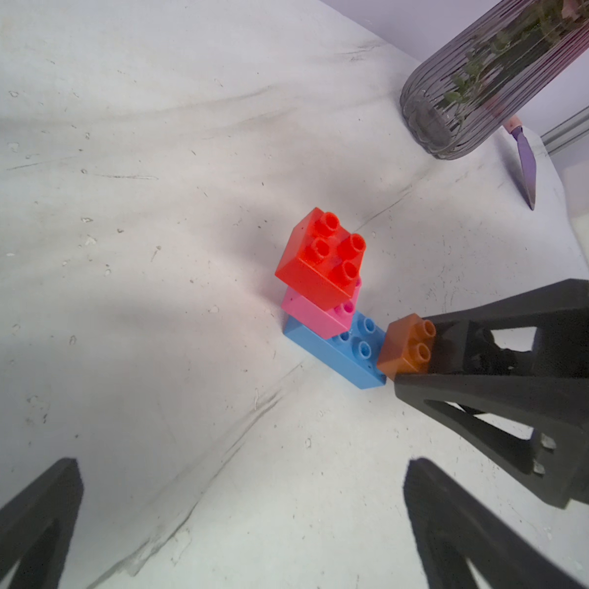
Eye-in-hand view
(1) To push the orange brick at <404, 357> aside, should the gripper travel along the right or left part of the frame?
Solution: right
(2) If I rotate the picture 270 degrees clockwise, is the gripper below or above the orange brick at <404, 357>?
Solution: below
